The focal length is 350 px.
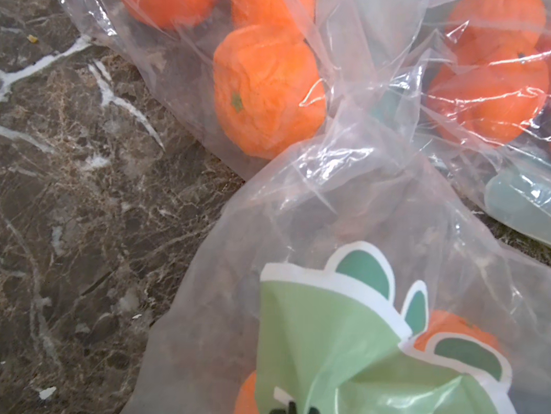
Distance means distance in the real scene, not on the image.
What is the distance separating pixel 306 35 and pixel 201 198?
107 mm

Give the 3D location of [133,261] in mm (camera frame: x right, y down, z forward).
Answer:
(-80, 29, 201)

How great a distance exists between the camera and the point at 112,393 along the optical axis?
177mm

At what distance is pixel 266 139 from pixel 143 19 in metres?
0.114

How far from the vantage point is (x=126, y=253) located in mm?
202

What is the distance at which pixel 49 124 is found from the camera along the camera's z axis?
0.219 m

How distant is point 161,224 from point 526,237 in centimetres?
26.6

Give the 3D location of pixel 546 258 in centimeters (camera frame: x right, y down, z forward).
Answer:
(21.1, 3.8, 26.2)

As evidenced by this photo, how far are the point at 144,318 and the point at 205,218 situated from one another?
0.063 meters

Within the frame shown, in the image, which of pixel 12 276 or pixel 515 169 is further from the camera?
pixel 515 169

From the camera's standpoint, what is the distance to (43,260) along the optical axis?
19.3 cm

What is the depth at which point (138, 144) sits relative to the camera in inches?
8.87

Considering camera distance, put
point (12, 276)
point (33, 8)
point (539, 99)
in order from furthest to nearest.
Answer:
point (33, 8) → point (539, 99) → point (12, 276)

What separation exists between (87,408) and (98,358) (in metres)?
0.022

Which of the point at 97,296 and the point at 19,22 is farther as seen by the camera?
the point at 19,22

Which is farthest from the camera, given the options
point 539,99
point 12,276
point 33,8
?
point 33,8

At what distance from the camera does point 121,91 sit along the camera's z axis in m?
0.236

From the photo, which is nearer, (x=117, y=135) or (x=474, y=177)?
(x=117, y=135)

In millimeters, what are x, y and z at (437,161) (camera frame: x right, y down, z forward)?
(119, -31, 255)

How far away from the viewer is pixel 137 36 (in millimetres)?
250

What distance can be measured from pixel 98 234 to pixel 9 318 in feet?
0.181

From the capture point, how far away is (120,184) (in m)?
0.215

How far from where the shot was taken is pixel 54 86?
0.748 feet
